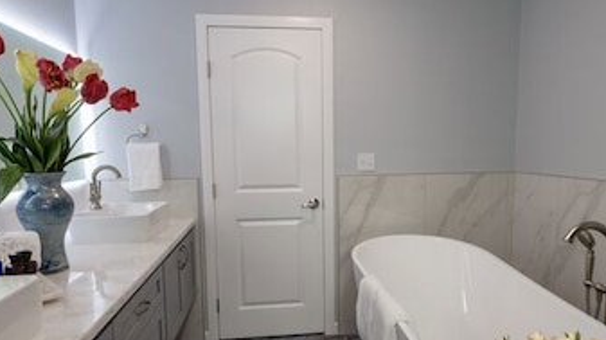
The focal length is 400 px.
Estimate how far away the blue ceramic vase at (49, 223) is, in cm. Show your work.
Endpoints: (44, 172), (44, 273)
Physical size ≈ 37.7 cm
Size in the image = 273 - 172 = 101 px
Distance = focal length * physical size / size in the image = 400 * 37.7 / 101 = 149.3 cm
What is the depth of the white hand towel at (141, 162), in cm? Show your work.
Endpoints: (144, 139), (144, 192)
Physical size ≈ 32.1 cm
Size in the image = 192 - 139 = 53 px
Distance = focal length * physical size / size in the image = 400 * 32.1 / 53 = 242.3 cm
